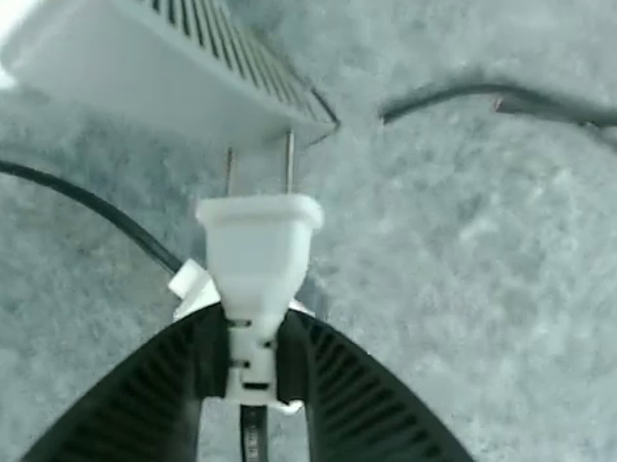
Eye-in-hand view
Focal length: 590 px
**Question:** Compute the depth of the white plug located at (259,239) in camera coordinates.
**Answer:** about 11.2cm

**Question:** Pixel (356,453) — depth?
**Answer:** about 8.9cm

**Question:** Taking depth into account, what's the distance between the white plug located at (259,239) and pixel (599,310)?
**Answer:** about 17.1cm

**Question:** Determine whether pixel (246,272) or pixel (309,25) is closer to the camera.
**Answer:** pixel (246,272)

**Question:** Please tell me the depth of pixel (360,173) as seen from the camera.
**Answer:** about 22.0cm

